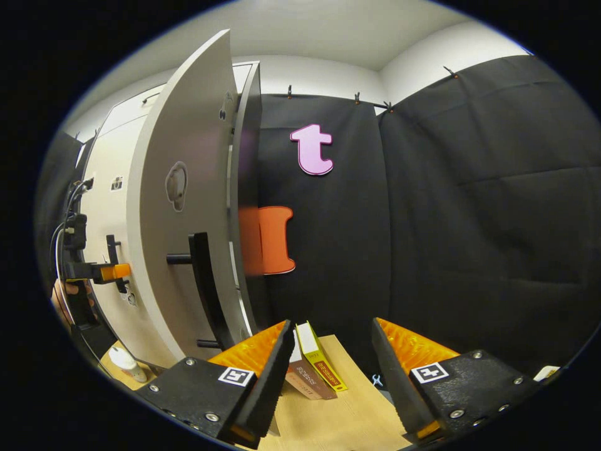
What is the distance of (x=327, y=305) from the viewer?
914 mm

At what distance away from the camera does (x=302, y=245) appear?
0.911 meters

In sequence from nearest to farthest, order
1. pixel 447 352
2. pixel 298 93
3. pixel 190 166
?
1. pixel 447 352
2. pixel 190 166
3. pixel 298 93

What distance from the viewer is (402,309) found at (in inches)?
32.94

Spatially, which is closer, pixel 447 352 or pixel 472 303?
pixel 447 352

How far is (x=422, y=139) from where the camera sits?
0.717 metres

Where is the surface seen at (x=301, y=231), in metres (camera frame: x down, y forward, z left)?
(0.031, 0.911, -0.004)

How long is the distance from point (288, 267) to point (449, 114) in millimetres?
1046

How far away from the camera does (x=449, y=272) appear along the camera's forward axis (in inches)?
23.45

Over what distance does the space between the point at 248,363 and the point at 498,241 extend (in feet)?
2.402

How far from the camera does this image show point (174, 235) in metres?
0.169

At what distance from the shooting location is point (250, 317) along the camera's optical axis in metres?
0.387

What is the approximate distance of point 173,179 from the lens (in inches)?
6.56

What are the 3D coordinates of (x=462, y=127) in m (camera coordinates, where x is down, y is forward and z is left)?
(-0.431, 0.475, -0.580)

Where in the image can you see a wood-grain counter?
(341, 419)

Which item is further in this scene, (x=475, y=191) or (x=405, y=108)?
(x=405, y=108)

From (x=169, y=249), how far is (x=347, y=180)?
88.4 centimetres

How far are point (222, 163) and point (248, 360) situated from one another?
0.366 metres
